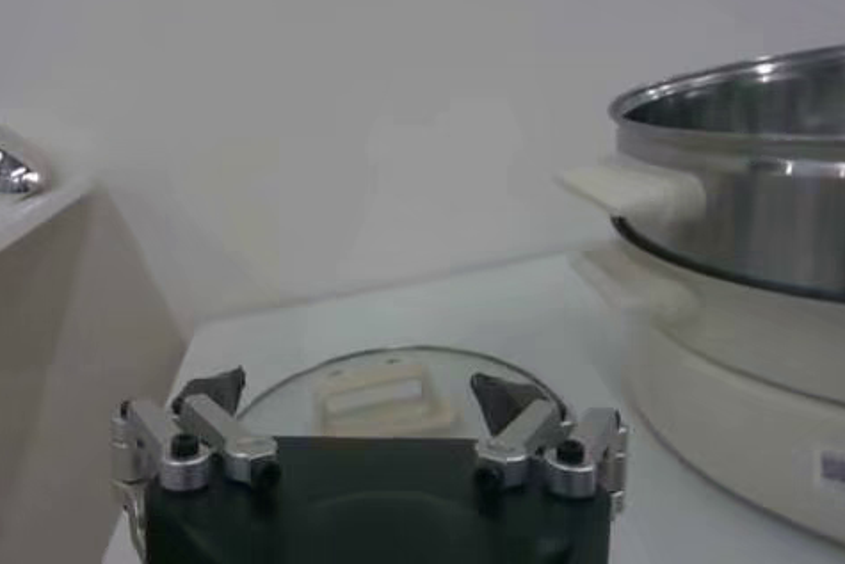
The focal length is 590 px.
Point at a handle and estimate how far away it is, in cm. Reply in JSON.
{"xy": [650, 194], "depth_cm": 29.7}
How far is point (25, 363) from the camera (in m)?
0.742
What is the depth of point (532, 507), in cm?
13.7
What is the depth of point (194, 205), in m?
0.676
